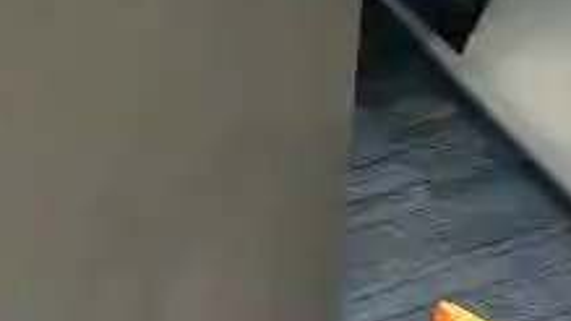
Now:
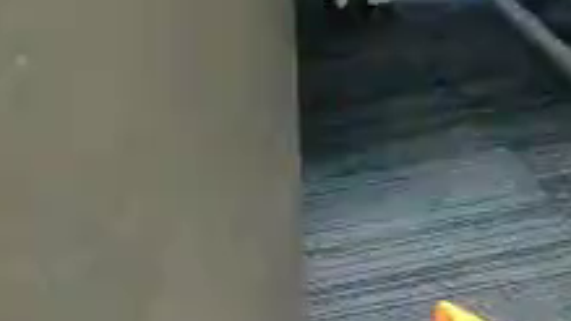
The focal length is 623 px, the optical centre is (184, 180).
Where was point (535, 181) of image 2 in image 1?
[386, 133]
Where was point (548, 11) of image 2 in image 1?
out of view
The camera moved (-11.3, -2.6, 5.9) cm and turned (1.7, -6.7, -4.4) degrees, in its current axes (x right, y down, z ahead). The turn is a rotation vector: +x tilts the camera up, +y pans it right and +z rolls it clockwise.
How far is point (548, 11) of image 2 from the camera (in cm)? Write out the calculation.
Match in image 1: out of view, so can't triangulate
Depth ≈ 171.8 cm
